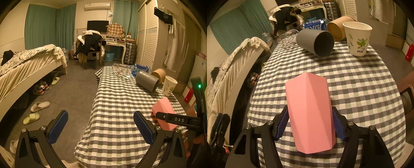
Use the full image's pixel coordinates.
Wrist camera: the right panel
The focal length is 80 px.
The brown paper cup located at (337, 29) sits 19 cm from the camera.
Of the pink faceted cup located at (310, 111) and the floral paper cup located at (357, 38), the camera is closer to the pink faceted cup.
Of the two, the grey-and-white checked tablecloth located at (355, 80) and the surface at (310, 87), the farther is the grey-and-white checked tablecloth located at (355, 80).
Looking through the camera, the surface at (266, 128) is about 6 cm away.
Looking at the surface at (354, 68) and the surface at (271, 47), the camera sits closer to the surface at (354, 68).
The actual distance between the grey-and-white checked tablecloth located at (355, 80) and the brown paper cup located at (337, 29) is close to 17 cm.
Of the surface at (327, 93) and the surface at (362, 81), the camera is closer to the surface at (327, 93).
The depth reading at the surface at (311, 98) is 9 cm.
